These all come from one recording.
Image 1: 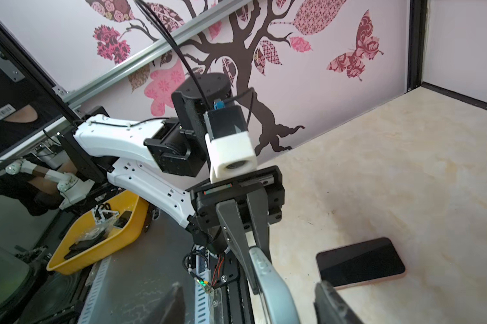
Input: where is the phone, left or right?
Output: right
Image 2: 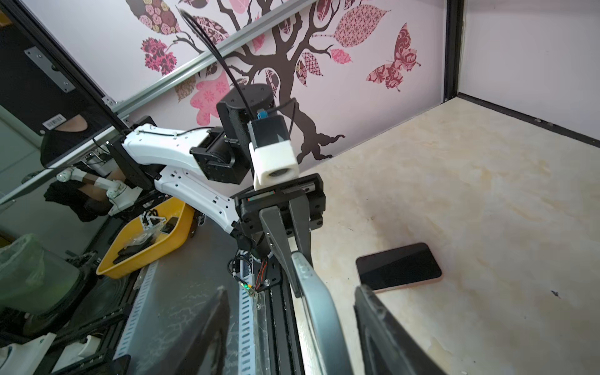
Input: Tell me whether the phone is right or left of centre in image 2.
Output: right
